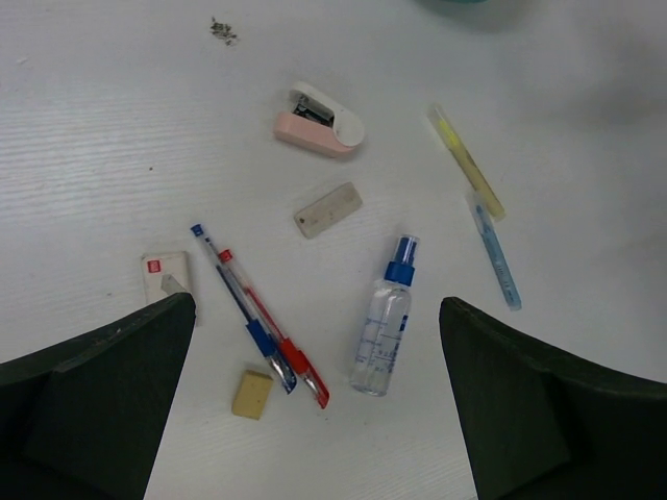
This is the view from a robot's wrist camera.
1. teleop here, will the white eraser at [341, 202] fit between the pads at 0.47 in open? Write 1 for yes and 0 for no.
0
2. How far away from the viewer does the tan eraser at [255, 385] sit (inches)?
12.1 in
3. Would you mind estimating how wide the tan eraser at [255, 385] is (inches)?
0.9 in
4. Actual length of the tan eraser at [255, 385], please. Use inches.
1.3 in
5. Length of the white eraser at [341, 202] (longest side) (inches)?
2.2 in
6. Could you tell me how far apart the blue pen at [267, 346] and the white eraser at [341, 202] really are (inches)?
5.0 in
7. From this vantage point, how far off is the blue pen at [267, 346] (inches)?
12.4 in
